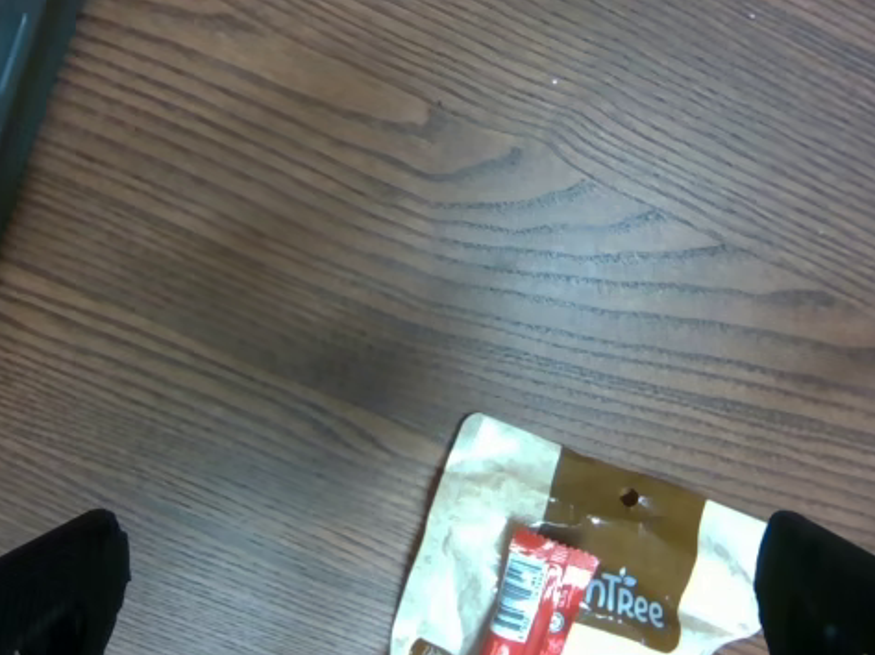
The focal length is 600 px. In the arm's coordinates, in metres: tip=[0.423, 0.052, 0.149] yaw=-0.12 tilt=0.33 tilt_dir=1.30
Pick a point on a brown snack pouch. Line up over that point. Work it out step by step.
Brown snack pouch: pixel (666, 605)
Where the gripper would land: (412, 367)
Error right in the picture ≈ 0.105 m
Error up in the picture ≈ -0.097 m
Picture right, in the arm's axes = (cos(yaw), sin(yaw)) = (cos(-0.12), sin(-0.12)) = (0.993, -0.120)
Picture up, in the arm's axes = (-sin(yaw), cos(yaw)) = (0.120, 0.993)
Move = error right · picture right + error up · picture up = 0.105 · (0.993, -0.120) + (-0.097) · (0.120, 0.993) = (0.093, -0.109) m
Target = tip + move = (0.423, 0.052) + (0.093, -0.109) = (0.516, -0.057) m
Length of the move = √(0.093² + (-0.109)²) = 0.143 m
Already lined up (within 0.02 m)? 0.143 ≥ 0.02, so no
